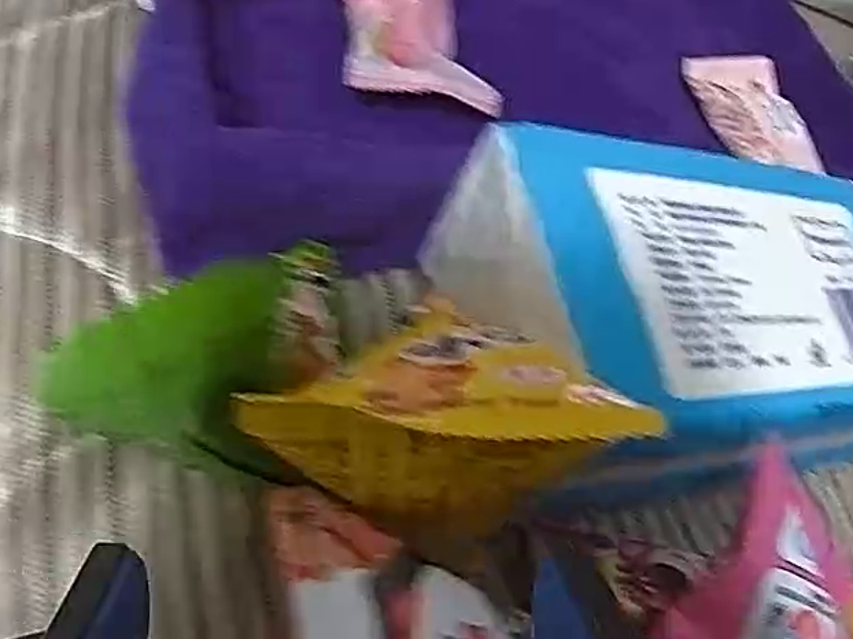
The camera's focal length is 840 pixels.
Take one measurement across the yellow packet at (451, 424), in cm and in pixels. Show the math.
Real span ~ 4.2 cm
Endpoints: (404, 327), (499, 522)
Span in the image = sqrt((499 - 404)**2 + (522 - 327)**2) = 217 px
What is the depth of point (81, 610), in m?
0.10
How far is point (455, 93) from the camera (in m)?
0.26
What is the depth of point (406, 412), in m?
0.14
